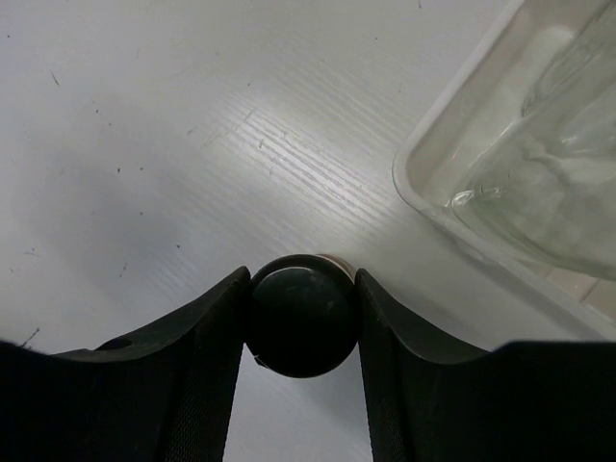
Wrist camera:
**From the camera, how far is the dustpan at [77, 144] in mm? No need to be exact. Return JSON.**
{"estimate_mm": null}

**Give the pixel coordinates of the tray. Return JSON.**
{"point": [433, 206]}

